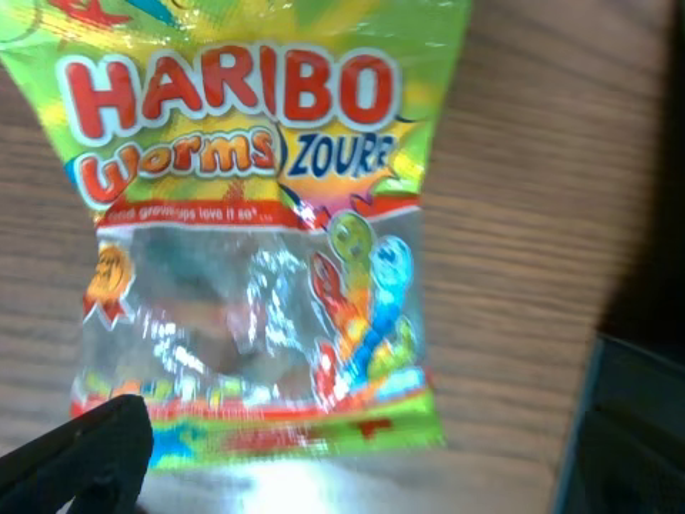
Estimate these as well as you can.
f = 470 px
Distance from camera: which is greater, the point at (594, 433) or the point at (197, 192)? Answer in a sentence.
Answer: That's the point at (197, 192).
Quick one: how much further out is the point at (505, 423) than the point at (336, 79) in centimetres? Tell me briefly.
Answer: Around 4.8 centimetres deeper.
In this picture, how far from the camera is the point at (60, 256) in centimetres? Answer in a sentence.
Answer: I'd say 17.6 centimetres.
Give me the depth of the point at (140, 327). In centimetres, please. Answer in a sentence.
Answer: I'd estimate 15.3 centimetres.
